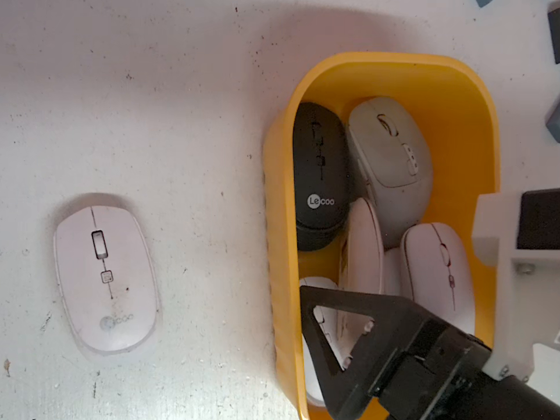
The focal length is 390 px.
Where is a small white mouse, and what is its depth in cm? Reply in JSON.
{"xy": [104, 266], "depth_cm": 23.9}
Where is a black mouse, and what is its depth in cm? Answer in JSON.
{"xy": [321, 152], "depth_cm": 27.3}
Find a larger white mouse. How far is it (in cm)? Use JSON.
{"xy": [391, 155], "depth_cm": 28.0}
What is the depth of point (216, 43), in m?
0.273
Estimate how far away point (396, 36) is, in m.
0.317
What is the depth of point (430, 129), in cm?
30.8
